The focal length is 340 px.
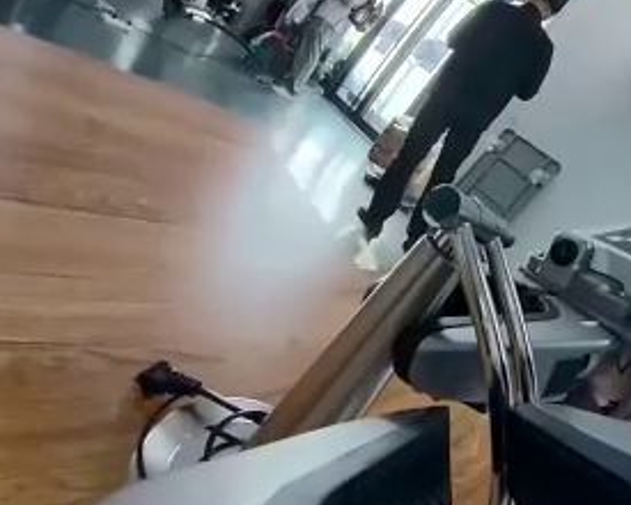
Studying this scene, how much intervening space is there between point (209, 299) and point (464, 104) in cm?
180.5

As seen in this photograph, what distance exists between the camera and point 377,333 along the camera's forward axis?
133mm

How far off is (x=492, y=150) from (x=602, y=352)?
10.021 ft

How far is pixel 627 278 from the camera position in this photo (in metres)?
0.130

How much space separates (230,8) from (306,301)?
7.023 m

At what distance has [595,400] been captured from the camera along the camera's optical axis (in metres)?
0.141

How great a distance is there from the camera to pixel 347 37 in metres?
4.878

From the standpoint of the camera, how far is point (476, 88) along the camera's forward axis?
1.653m

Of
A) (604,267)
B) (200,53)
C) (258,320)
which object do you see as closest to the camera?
(604,267)

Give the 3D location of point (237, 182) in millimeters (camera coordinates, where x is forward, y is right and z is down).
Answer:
(668, -144, -124)

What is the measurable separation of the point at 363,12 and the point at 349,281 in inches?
127.17

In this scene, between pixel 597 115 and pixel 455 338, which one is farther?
pixel 597 115

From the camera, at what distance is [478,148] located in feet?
9.134

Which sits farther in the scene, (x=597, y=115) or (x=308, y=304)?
(x=597, y=115)

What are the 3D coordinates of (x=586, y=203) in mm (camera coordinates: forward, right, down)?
(2095, 2036, -392)

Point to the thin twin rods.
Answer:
(492, 340)

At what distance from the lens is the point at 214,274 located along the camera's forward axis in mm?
460

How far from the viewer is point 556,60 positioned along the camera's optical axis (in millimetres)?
2295
